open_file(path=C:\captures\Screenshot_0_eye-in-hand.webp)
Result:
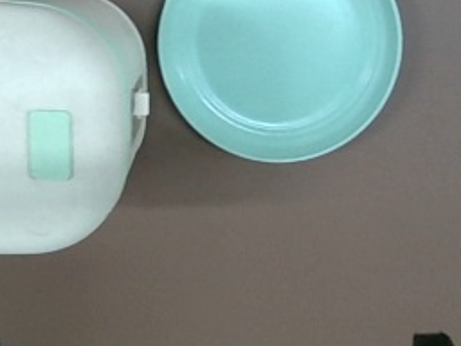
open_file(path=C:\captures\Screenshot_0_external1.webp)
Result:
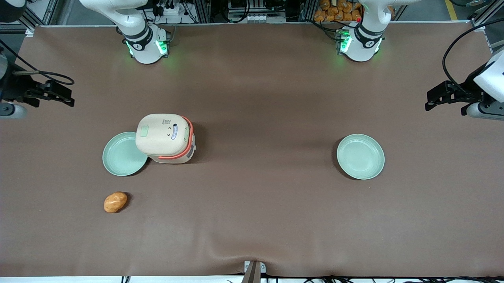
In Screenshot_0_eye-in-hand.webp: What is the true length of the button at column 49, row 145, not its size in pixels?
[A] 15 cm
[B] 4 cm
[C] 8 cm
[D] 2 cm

[B] 4 cm

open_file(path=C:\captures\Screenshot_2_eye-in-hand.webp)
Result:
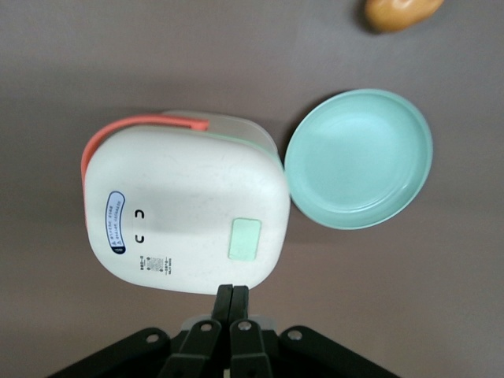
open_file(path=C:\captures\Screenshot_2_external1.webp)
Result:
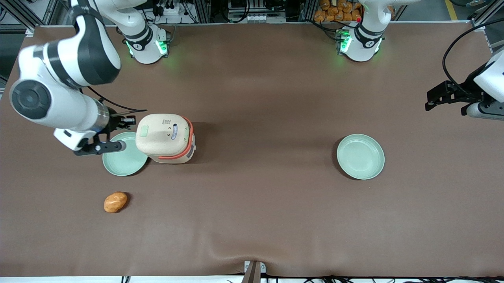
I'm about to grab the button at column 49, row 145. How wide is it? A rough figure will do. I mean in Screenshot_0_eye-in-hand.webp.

3 cm

